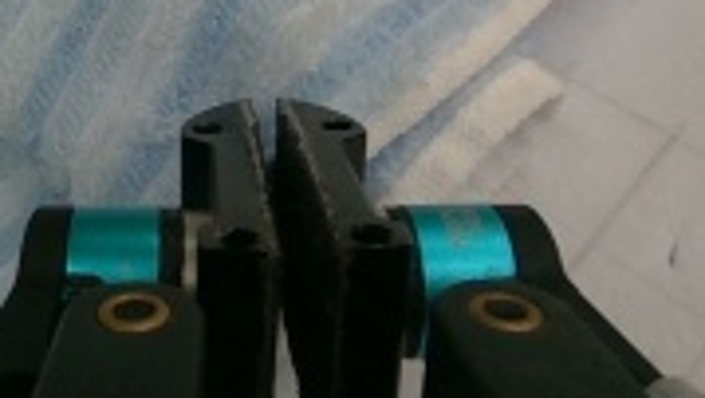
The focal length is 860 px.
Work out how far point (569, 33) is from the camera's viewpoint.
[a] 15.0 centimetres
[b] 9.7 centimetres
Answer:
[a] 15.0 centimetres
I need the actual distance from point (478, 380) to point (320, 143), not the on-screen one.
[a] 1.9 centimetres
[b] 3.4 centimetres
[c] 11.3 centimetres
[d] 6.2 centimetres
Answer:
[b] 3.4 centimetres
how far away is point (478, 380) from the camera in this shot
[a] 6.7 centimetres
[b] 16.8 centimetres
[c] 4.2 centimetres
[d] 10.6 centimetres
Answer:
[a] 6.7 centimetres
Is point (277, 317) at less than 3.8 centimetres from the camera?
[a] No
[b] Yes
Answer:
[a] No
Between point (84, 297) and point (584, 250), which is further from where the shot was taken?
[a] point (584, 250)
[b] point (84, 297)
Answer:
[a] point (584, 250)
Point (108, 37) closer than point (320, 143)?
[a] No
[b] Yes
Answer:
[a] No
